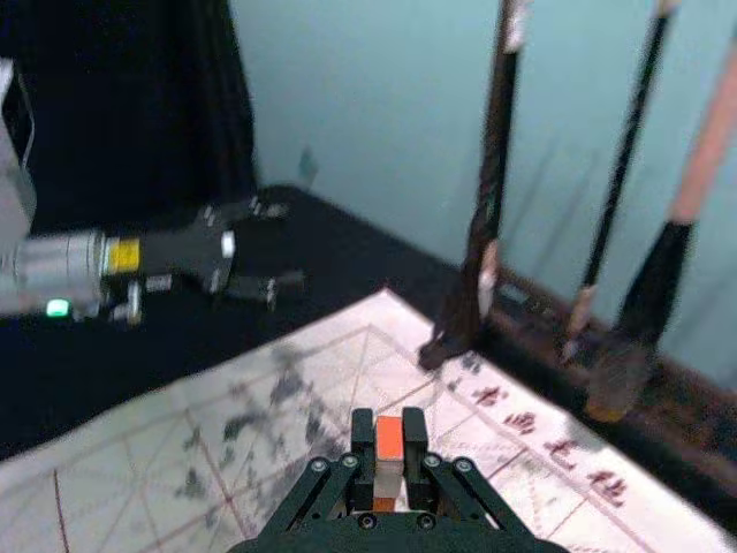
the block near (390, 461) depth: 14.0 centimeters
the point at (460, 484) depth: 12.4 centimeters
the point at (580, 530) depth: 28.7 centimeters
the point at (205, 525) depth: 30.3 centimeters
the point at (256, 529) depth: 30.0 centimeters
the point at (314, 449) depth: 35.2 centimeters
